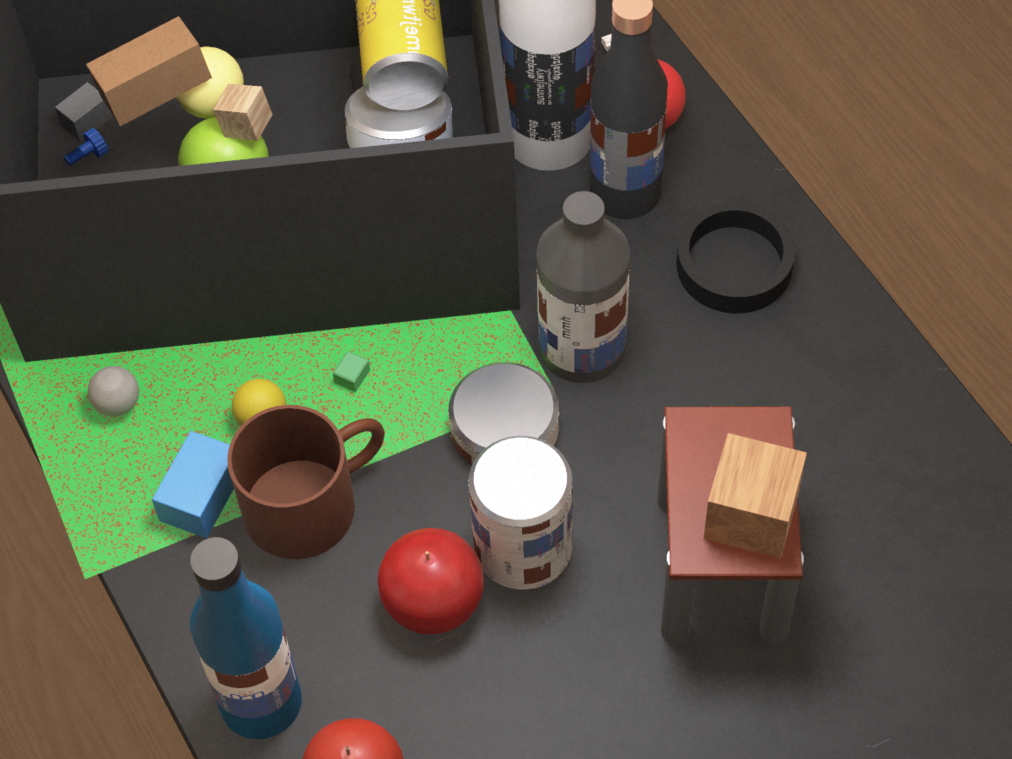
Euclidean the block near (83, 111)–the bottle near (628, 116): 0.5m
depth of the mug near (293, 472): 1.6m
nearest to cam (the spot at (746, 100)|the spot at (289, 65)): the spot at (289, 65)
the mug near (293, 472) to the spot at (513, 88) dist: 0.4m
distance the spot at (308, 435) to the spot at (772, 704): 0.4m
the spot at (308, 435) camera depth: 1.6m
